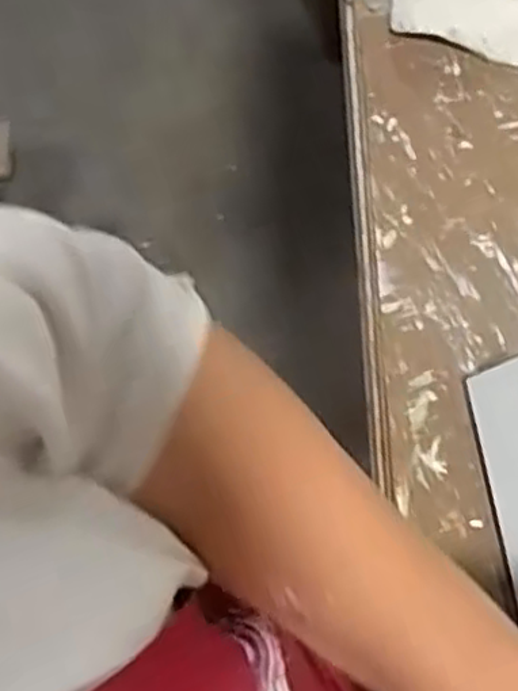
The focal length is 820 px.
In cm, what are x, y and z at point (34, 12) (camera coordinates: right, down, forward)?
(-46.2, -70.6, 179.9)

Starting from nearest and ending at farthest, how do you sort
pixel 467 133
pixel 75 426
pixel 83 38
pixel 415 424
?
1. pixel 75 426
2. pixel 415 424
3. pixel 467 133
4. pixel 83 38

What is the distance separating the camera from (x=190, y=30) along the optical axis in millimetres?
1710

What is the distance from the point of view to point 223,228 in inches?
64.64

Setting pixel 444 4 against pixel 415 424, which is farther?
pixel 444 4

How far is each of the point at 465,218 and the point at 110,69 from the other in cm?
145.7

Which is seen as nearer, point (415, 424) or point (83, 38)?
point (415, 424)

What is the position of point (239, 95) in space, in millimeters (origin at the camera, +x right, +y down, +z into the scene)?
(-35, -511, 1674)

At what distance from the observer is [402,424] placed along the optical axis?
439 millimetres

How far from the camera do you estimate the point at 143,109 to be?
5.760 feet

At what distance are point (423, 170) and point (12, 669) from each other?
0.37 metres

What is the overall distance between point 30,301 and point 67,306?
0.038ft

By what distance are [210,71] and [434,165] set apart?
4.335 feet

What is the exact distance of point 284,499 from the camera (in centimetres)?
27.1

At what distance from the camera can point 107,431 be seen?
275 millimetres

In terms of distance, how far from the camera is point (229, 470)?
0.27 m

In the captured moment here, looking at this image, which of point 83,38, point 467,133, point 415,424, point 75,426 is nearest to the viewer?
point 75,426

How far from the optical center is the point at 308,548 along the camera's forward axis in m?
0.27

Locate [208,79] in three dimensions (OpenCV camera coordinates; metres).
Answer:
(-0.099, -0.551, 1.702)

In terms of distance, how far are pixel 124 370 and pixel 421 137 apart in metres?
0.29

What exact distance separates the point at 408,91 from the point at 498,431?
22.2 cm

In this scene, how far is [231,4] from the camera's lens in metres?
1.67
